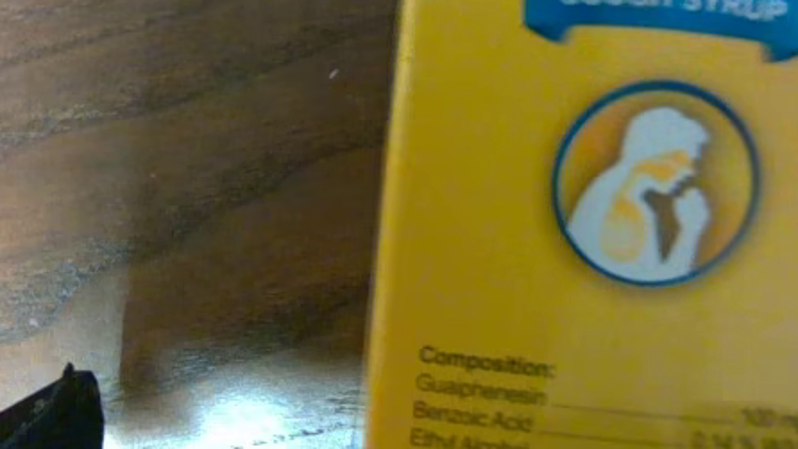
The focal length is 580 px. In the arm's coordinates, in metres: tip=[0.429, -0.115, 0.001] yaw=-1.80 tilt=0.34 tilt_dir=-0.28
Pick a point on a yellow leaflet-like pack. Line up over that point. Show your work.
Yellow leaflet-like pack: at (666, 50)
Going straight down, the gripper lands at: (350, 397)
Offset right in the image: about 0.024 m
Offset up in the image: about 0.052 m
Image right, in the arm's axes = (cos(yaw), sin(yaw)) = (cos(-1.80), sin(-1.80)) = (-0.227, -0.974)
Image up, in the arm's axes = (-sin(yaw), cos(yaw)) = (0.974, -0.227)
Move = offset right * image right + offset up * image up = 0.024 * (-0.227, -0.974) + 0.052 * (0.974, -0.227) = (0.045, -0.035) m
Target = tip + move = (0.429, -0.115) + (0.045, -0.035) = (0.474, -0.150) m
Distance to move = sqrt(0.045^2 + (-0.035)^2) = 0.057 m
Lined up before the move (within 0.02 m)? 0.057 >= 0.02, so no
